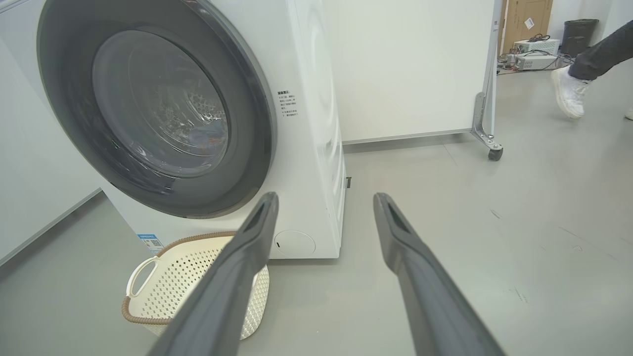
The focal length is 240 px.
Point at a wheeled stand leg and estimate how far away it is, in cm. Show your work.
Pixel: (477, 131)
Endpoints: (474, 103), (493, 160)
Apparent size = sqrt((493 - 474)**2 + (160 - 103)**2) = 60 px
Actual size ~ 25.9 cm
Distance from the camera = focal length * actual size / apparent size = 240 * 25.9 / 60 = 103.6 cm
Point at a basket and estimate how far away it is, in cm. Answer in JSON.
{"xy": [183, 260], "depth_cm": 66.6}
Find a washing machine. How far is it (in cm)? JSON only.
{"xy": [188, 82], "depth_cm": 45.2}
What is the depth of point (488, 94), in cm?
97.7
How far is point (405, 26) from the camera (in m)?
0.88
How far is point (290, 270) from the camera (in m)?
0.70
